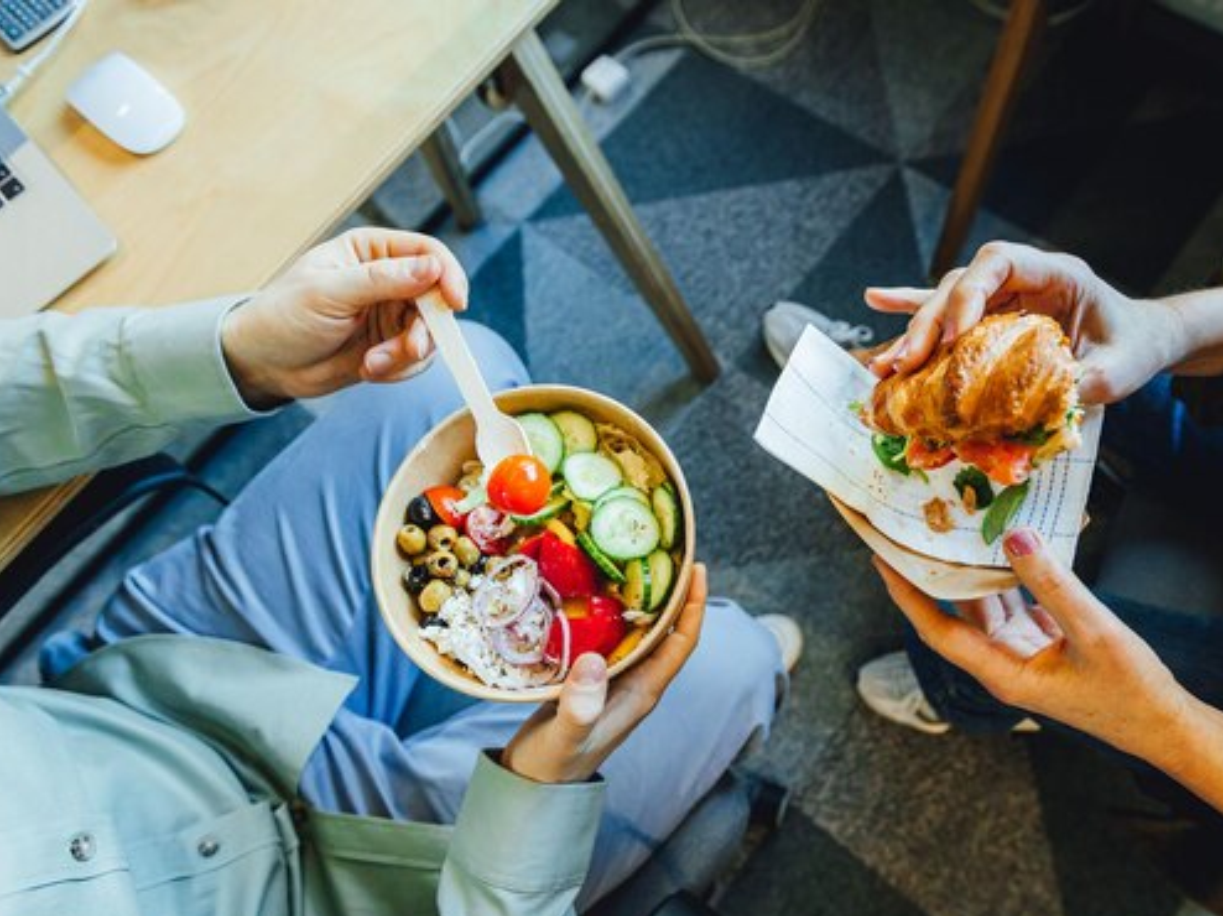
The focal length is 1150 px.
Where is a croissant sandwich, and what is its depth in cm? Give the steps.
Position in the image: (986, 399)
Edges: (872, 429), (1078, 375)
Span in the image = √((1078 - 872)² + (429 - 375)²) = 213 px
Real span ≈ 10.3 cm
Distance = focal length · real span / span in the image = 1150 · 10.3 / 213 = 55.6 cm
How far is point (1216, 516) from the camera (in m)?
0.685
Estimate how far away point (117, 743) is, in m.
0.555
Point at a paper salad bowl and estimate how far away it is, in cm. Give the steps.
Position in the image: (446, 469)
Edges: (380, 610), (652, 429)
Span in the image = √((652 - 380)² + (610 - 429)²) = 327 px
Real span ≈ 15.8 cm
Distance = focal length · real span / span in the image = 1150 · 15.8 / 327 = 55.6 cm
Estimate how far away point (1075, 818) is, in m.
0.889
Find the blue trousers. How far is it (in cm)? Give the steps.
Position in the image: (392, 704)
Edges: (199, 533), (711, 778)
Span in the image = √((711 - 199)² + (778 - 533)²) = 568 px
Real span ≈ 31.9 cm
Distance = focal length · real span / span in the image = 1150 · 31.9 / 568 = 64.6 cm
